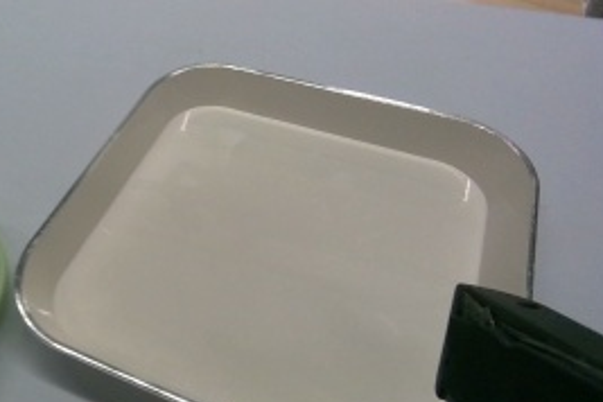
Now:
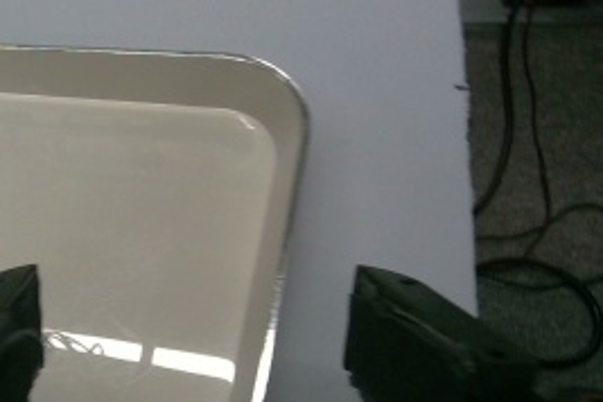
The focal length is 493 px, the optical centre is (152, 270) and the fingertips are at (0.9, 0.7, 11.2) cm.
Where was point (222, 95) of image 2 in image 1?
[444, 151]
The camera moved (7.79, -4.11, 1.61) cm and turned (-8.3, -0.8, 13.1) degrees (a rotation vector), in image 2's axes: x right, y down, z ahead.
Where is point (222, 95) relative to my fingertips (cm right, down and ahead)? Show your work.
Match in image 1: (444, 151)
Lens distortion: small
Without the rotation = (444, 151) rotated by (8.3, 0.8, -13.1) degrees = (425, 2)
Parallax in x = 425 − 222 = 203 px
Pixels from centre = 425 − 152 = 273 px
Depth = (focal length × move right − pixels from centre × move ahead) ÷ parallax = (493 × 7.79 − 273 × 1.61) ÷ 203 = (3840.47 − 439.53) ÷ 203 = 3400.94 ÷ 203 = 16.8 cm
Right of the camera = (x − centre x) × depth ÷ focal length = (222 − 152) × 16.8 ÷ 493 = 2.4 cm
Down from the camera = (y − centre y) × depth ÷ focal length = (95 − 270) × 16.8 ÷ 493 = -6.0 cm
Offset = (right, down, depth) − fingertips = (2.4, -6.0, 16.8) − (0.9, 0.7, 11.2) = (1.5, -6.7, 5.6) cm
Would closing now pinch that exact spot? no
